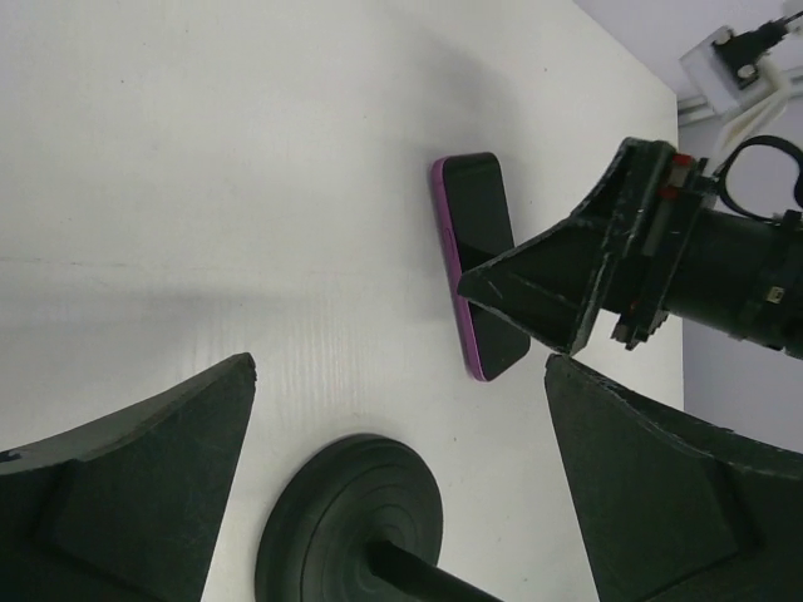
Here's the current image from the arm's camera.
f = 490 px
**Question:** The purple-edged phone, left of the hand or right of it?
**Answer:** Right.

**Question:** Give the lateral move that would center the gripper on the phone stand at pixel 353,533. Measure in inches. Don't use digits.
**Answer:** Left one inch.

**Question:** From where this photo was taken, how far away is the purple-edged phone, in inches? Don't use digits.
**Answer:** Twelve inches.

